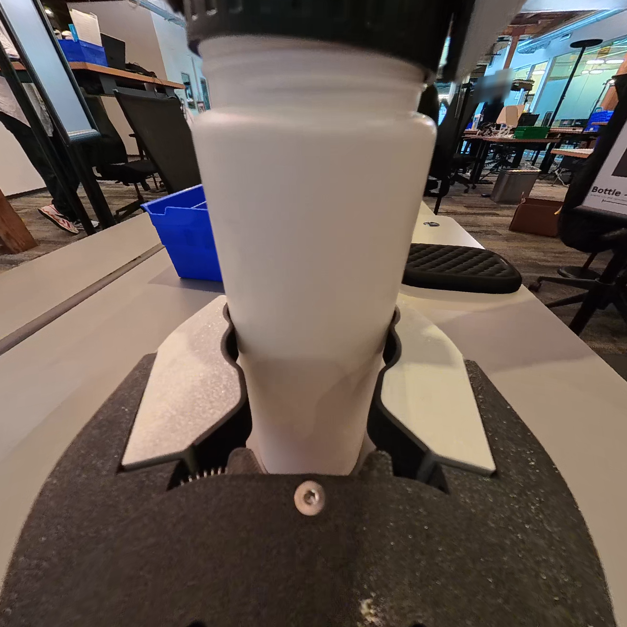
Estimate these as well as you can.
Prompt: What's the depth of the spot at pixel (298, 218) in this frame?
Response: 2.6 inches

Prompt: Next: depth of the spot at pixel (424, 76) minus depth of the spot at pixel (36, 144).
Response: -82.0 inches

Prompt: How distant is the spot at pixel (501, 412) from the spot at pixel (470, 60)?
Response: 3.5 inches

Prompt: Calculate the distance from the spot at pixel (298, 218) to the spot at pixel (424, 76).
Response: 1.8 inches

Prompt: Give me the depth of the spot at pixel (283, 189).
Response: 2.4 inches

